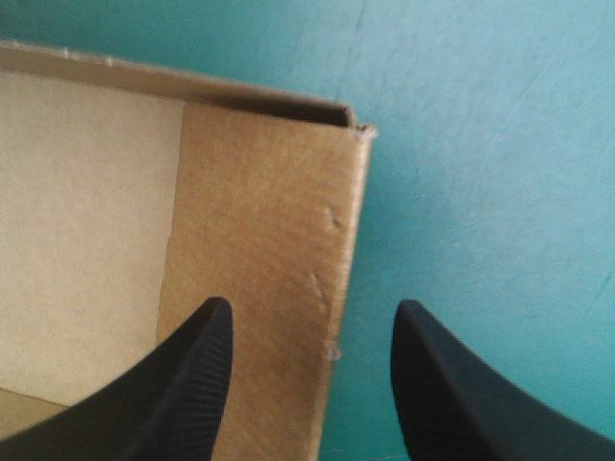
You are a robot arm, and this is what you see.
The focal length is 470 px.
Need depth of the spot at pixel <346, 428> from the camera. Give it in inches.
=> 9.8
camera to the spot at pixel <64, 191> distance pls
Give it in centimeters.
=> 25.0
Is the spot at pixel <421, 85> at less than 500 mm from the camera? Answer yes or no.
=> yes
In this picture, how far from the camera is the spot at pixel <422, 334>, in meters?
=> 0.099
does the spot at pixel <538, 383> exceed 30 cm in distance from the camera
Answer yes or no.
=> no
